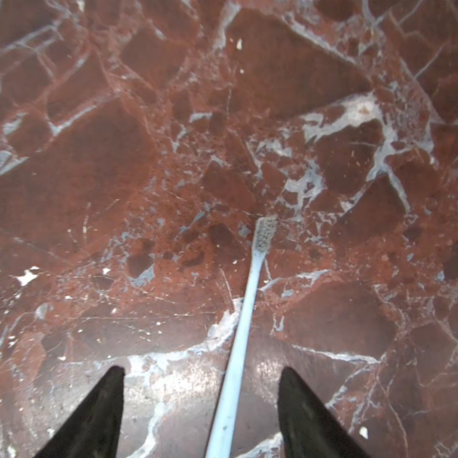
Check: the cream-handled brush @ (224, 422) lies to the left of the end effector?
no
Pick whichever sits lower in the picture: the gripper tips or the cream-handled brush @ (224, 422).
the cream-handled brush @ (224, 422)
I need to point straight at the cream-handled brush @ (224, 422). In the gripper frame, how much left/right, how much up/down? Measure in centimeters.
right 2, then down 9
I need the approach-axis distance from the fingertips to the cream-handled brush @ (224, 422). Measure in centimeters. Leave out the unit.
3
